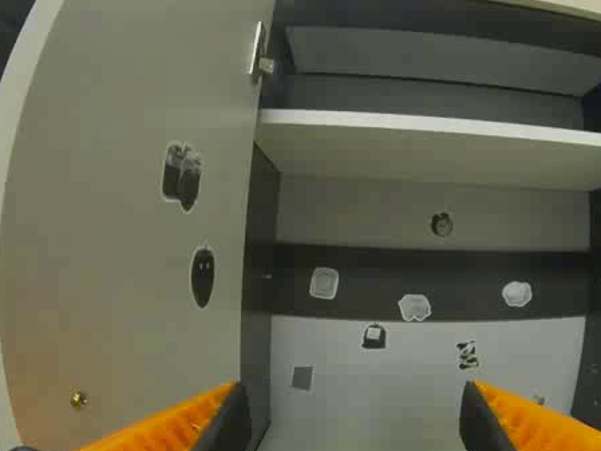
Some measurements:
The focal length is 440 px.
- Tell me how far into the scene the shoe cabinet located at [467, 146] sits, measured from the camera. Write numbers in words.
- Thirty-six centimetres
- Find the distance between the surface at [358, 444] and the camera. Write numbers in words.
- Fifty-two centimetres
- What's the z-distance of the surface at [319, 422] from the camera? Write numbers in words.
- Fifty-six centimetres
